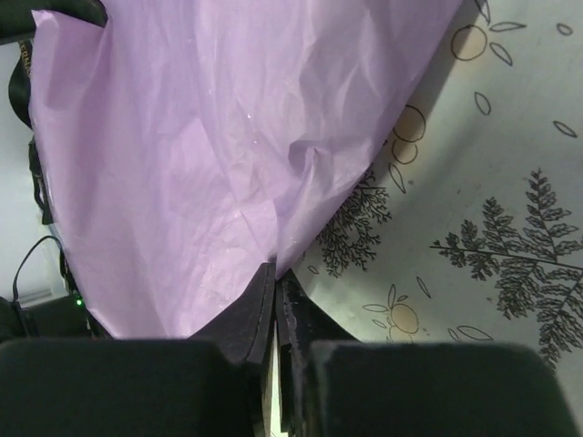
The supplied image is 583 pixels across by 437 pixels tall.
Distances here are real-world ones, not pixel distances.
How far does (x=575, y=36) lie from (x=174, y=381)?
0.095 metres

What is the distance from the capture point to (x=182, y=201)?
199 mm

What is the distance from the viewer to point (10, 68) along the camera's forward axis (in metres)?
0.537

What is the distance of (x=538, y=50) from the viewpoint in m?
0.084

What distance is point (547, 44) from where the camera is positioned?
8.3cm

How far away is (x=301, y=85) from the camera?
124 mm

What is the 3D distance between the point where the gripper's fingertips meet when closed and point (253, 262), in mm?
20

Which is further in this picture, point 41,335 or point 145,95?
point 41,335

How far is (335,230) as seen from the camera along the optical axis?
14.0cm

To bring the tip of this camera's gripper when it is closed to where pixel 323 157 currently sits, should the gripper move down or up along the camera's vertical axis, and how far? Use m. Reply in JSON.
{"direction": "up", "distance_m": 0.040}

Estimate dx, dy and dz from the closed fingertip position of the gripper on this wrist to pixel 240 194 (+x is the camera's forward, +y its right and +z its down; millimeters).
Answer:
(11, -15, -30)

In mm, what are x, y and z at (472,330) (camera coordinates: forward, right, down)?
(109, 50, 31)

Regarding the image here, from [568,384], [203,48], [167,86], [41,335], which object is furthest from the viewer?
[41,335]

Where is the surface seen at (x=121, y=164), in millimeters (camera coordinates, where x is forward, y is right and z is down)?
(237, -104, -33)

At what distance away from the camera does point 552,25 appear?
0.268 ft

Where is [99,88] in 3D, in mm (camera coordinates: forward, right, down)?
(236, -117, -79)

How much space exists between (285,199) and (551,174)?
8.1 cm

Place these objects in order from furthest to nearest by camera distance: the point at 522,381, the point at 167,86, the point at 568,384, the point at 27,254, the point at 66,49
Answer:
the point at 27,254, the point at 66,49, the point at 167,86, the point at 568,384, the point at 522,381

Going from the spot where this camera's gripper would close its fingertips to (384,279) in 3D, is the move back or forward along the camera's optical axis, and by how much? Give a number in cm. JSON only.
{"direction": "back", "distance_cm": 2.1}

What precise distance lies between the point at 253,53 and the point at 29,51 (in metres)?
0.421

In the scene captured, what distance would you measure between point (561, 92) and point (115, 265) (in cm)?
23.9

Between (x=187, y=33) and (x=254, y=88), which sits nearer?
(x=254, y=88)

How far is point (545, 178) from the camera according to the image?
0.089 m

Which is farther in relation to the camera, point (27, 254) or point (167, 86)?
point (27, 254)

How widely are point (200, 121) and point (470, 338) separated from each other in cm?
13.7

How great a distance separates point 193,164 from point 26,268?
68.8 cm

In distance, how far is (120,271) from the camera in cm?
24.3
